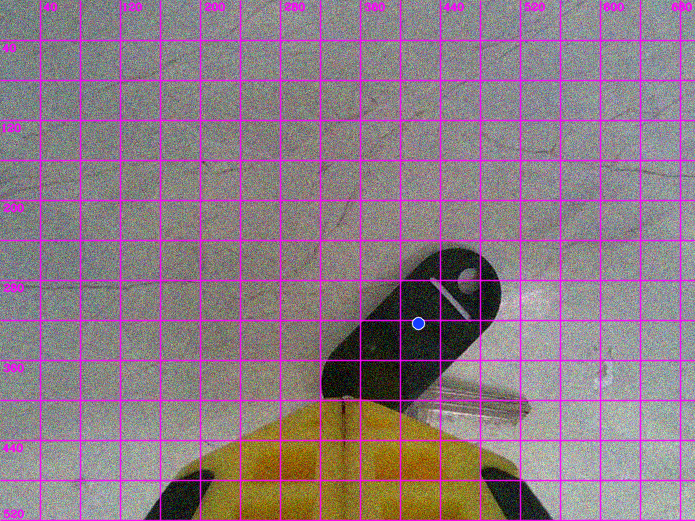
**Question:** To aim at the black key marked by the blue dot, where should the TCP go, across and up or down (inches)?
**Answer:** right: 0.7, then up: 0.7

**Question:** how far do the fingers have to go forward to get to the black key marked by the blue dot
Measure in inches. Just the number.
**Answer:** 0.5

